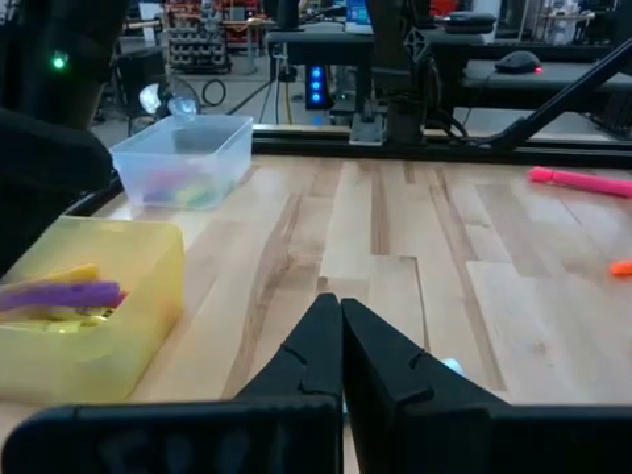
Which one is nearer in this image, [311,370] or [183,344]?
[311,370]

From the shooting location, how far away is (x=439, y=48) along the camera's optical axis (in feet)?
2.892

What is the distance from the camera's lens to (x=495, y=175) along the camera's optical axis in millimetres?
583

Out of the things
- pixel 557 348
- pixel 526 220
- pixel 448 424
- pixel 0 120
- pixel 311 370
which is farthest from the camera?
pixel 526 220

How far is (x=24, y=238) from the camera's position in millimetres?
254

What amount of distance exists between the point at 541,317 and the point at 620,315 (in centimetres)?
6.1

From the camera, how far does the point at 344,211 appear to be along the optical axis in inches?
19.23

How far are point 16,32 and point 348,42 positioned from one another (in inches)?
29.77

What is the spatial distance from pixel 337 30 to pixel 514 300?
2.508 ft

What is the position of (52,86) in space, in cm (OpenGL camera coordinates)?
(-15.0, 8.6, -23.7)

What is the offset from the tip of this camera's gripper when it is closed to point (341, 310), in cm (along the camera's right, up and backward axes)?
(-0.2, 0.4, 1.4)

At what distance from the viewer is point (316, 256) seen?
1.326 feet

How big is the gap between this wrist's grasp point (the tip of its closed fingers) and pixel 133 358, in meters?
0.193

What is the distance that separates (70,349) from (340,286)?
0.681 feet

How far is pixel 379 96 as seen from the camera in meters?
0.619

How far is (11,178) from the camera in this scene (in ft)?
0.626

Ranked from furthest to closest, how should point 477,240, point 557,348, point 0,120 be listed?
point 477,240 → point 557,348 → point 0,120

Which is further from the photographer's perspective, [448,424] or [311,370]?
[311,370]

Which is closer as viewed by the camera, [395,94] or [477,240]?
[477,240]

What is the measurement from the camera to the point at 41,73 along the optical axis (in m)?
0.234

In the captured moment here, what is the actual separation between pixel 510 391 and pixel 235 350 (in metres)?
0.180

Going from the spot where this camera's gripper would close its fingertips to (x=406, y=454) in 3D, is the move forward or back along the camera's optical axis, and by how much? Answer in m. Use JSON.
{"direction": "back", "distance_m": 0.051}

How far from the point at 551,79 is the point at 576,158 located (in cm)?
35.9

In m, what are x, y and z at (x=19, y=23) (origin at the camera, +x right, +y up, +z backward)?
(-0.165, 0.119, -0.232)

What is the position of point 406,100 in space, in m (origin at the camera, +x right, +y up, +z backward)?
(0.129, 0.196, -0.616)

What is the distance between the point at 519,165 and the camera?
61.8 cm

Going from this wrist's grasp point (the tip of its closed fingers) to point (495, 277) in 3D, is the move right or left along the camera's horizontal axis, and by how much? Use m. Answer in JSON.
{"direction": "right", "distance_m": 0.149}
